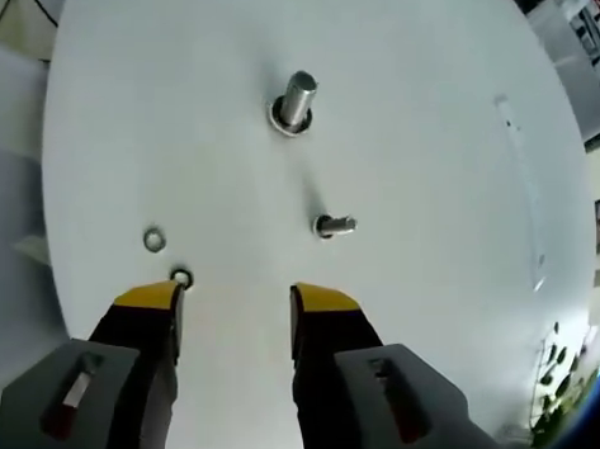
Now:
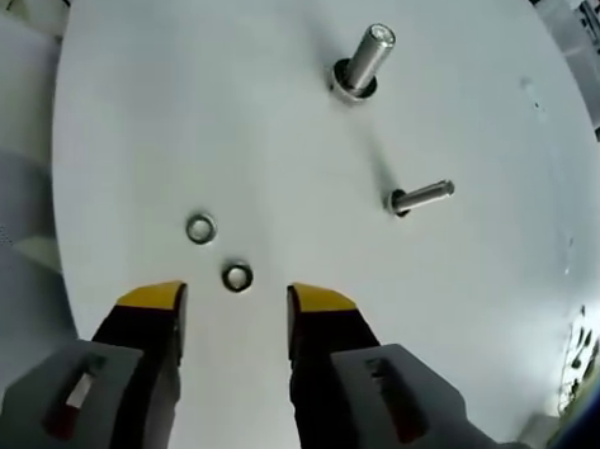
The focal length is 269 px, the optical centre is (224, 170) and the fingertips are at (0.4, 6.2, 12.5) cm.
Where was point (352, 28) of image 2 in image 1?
[295, 65]
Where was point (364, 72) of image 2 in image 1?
[296, 112]
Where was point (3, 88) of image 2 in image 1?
out of view
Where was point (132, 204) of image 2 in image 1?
[103, 217]
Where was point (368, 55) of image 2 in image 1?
[296, 99]
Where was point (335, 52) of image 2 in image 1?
[280, 87]
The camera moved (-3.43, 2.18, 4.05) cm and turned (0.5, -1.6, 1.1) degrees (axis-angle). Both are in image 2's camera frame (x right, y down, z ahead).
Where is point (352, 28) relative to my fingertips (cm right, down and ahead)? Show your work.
Same point in image 1: (295, 65)
Lens distortion: too large to triangulate
Depth ≈ 20.1 cm
Right of the camera ≈ 11.6 cm
Down from the camera ≈ -12.9 cm
Offset = (right, down, depth) - fingertips = (11.6, -12.9, 20.1) - (0.4, 6.2, 12.5) = (11.2, -19.1, 7.6) cm
Between the fingers? no
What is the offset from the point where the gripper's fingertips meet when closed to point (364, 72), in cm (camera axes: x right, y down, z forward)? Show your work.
Same point in image 1: (296, 112)
Lens distortion: too large to triangulate
Depth ≈ 14.8 cm
Right of the camera ≈ 9.0 cm
Down from the camera ≈ -6.3 cm
Offset = (right, down, depth) - fingertips = (9.0, -6.3, 14.8) - (0.4, 6.2, 12.5) = (8.6, -12.5, 2.3) cm
Between the fingers? no
